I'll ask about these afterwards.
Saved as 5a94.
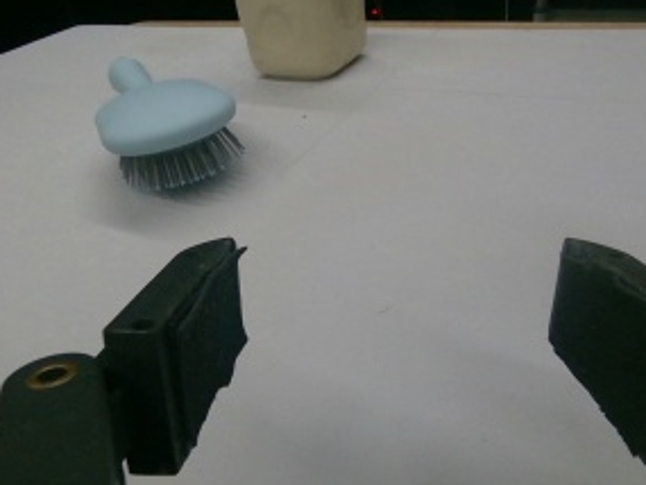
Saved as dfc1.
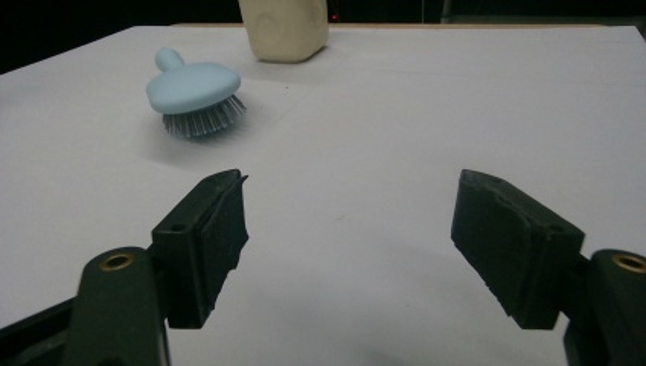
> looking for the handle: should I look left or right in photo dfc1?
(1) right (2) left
2
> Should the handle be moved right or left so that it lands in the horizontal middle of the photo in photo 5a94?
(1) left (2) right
2
